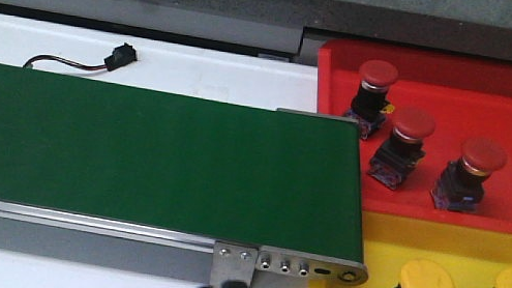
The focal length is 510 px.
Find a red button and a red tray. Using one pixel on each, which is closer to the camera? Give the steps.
Red button: at (379, 73), depth ≈ 50.1 cm
Red tray: at (475, 97), depth ≈ 60.7 cm
Compare the depths: 50.1 < 60.7
Closer: red button
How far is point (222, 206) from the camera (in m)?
0.394
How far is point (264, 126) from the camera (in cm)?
45.3
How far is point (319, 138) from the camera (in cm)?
44.8
